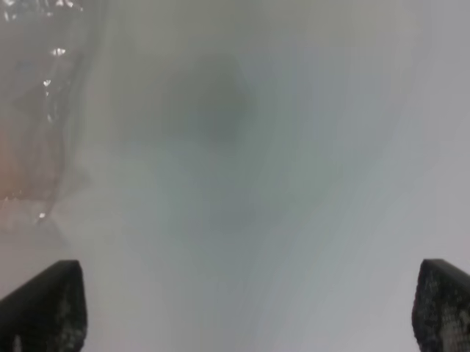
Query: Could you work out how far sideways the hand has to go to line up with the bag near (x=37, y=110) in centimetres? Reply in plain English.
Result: Lining my fingers up with the bag near (x=37, y=110) takes a sideways move of 15.1 cm left.
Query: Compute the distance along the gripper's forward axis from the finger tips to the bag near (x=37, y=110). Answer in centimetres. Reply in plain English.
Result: Only counting the approach direction, the bag near (x=37, y=110) is forward of the fingertip plane by 25.1 cm.
